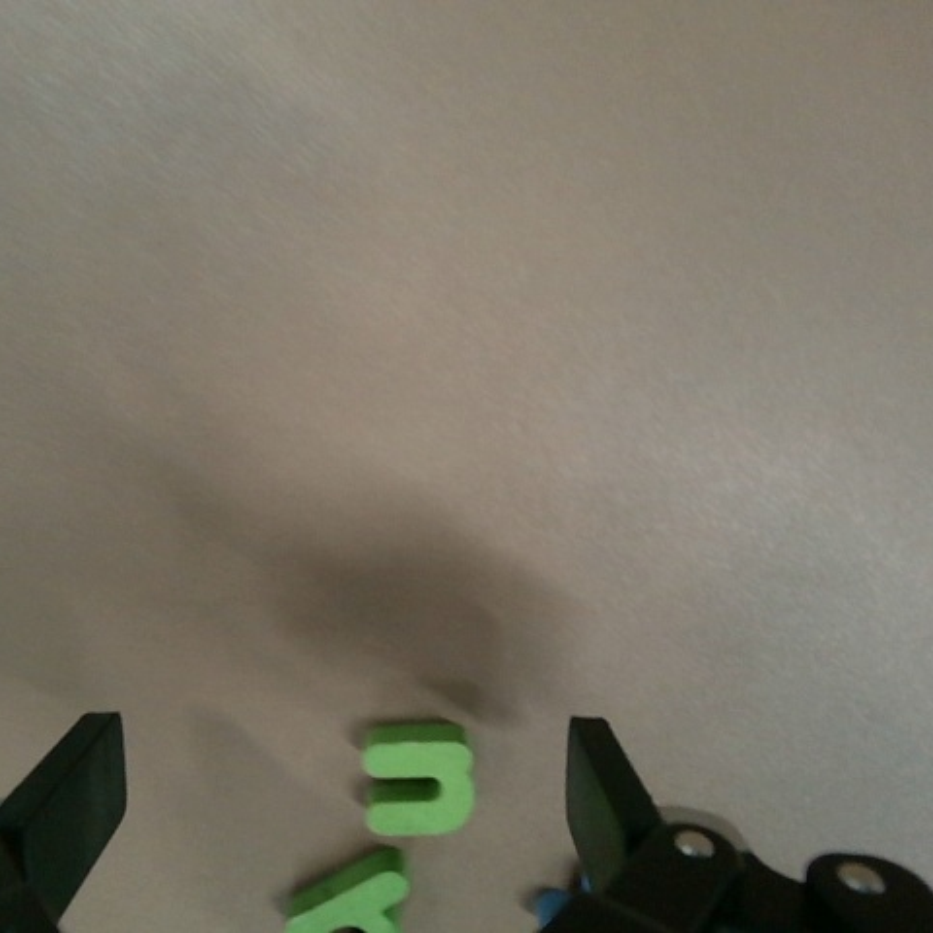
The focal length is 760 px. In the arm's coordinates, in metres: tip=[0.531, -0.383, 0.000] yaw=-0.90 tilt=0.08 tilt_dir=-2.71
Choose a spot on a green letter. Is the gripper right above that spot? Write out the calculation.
Green letter: at (414, 778)
Going straight down, the gripper lands at: (348, 743)
Gap right in the picture ~ 0.015 m
Gap up in the picture ~ -0.009 m
Picture right, in the arm's axes = (cos(yaw), sin(yaw)) = (cos(-0.90), sin(-0.90)) = (0.622, -0.783)
Picture up, in the arm's axes = (-sin(yaw), cos(yaw)) = (0.783, 0.622)
Move = gap right * picture right + gap up * picture up = 0.015 * (0.622, -0.783) + (-0.009) * (0.783, 0.622) = (0.002, -0.017) m
Goal = tip + move = (0.531, -0.383) + (0.002, -0.017) = (0.533, -0.400) m
Length of the move = sqrt(0.002**2 + (-0.017)**2) = 0.017 m
Lined up (within 0.02 m)? 0.017 < 0.02, so yes
